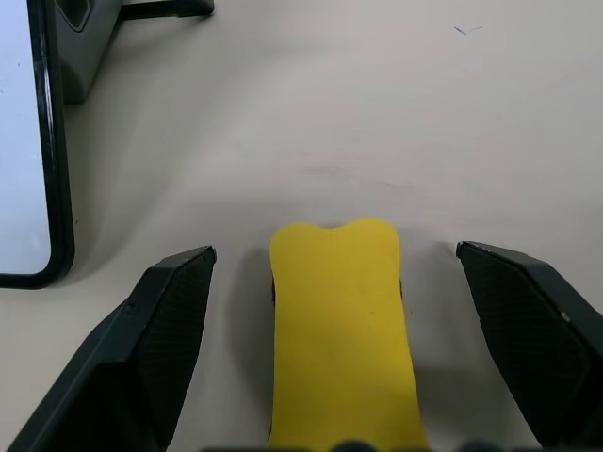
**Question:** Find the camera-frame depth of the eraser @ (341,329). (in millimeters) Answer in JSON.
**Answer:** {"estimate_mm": 85}

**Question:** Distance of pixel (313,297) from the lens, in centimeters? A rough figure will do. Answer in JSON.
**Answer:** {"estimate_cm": 9}

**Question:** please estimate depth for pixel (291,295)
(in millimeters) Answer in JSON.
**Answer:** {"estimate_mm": 90}

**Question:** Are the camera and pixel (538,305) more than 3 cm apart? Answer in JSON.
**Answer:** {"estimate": true}

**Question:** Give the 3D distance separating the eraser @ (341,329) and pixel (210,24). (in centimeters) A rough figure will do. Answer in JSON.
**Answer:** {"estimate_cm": 15}

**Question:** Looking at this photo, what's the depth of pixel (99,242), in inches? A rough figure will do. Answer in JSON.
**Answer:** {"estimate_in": 5}

